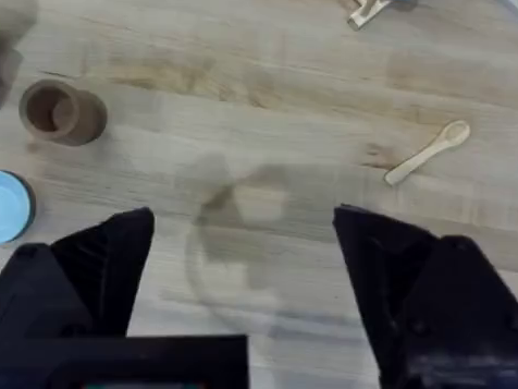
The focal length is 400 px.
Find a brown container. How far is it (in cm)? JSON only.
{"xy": [60, 110], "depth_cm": 42.2}
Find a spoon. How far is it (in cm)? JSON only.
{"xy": [455, 133], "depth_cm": 44.4}
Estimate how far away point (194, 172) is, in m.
0.439
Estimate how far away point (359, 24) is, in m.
0.433
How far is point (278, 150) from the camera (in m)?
0.442
